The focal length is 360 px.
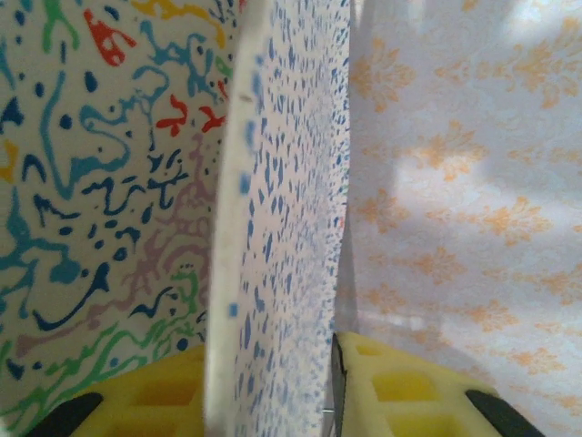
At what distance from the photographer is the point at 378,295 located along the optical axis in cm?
46.6

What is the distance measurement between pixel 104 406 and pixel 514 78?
1.028ft

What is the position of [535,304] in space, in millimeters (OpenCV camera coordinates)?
(269, 92, 383)

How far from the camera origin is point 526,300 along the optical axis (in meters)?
0.384

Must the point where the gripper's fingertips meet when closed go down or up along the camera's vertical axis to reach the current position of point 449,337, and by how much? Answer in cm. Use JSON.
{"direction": "down", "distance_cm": 12.0}

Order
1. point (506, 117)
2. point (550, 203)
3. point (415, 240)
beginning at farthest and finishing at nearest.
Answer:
point (415, 240) > point (550, 203) > point (506, 117)

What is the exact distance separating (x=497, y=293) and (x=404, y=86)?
255 millimetres

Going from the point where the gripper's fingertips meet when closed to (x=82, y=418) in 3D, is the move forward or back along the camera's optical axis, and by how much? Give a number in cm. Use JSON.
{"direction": "back", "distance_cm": 3.6}

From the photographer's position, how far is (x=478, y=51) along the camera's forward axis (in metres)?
0.258

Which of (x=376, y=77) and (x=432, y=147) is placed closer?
(x=376, y=77)

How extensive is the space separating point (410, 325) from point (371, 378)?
17.79 inches

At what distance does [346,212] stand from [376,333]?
22.4 centimetres

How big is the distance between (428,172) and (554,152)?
0.313 ft

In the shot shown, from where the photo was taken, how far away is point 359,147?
34.2 cm

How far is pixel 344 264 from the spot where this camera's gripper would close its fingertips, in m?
0.319

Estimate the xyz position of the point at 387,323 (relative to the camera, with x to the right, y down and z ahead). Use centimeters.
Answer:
(14.1, 14.5, 49.7)

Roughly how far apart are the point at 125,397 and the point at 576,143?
1.114 ft

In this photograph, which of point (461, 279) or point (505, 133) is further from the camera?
point (461, 279)

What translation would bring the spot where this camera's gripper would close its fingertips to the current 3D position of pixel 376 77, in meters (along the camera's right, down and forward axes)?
(0.074, -0.152, 0.202)

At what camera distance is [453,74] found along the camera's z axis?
10.77 inches

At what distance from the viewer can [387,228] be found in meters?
0.391

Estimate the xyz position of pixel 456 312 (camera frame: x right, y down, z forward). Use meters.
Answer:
(0.208, 0.114, 0.434)

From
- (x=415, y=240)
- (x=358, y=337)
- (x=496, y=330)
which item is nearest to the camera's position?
(x=358, y=337)

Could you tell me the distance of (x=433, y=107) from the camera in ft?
0.967

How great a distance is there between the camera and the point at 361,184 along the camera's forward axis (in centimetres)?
36.8

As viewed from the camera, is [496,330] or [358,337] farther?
[496,330]

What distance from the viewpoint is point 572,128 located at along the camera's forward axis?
268mm
